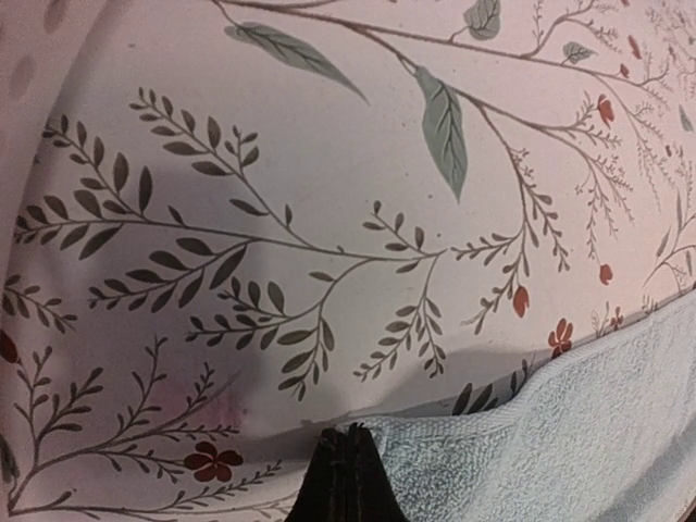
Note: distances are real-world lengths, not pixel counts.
- pixel (x=470, y=249)–pixel (x=460, y=231) distance: 0.7 cm
- point-to-point distance pixel (x=484, y=444)–pixel (x=301, y=108): 12.5 cm
- pixel (x=81, y=443) depth estimate: 7.3 cm
- direct distance pixel (x=552, y=208)–pixel (x=81, y=443): 16.7 cm
- estimated depth of pixel (x=552, y=208): 11.9 cm
- closer to viewer pixel (x=44, y=149) vs pixel (x=484, y=444): pixel (x=44, y=149)
- estimated depth of pixel (x=460, y=231): 10.5 cm
- pixel (x=470, y=249) depth estimate: 10.7 cm
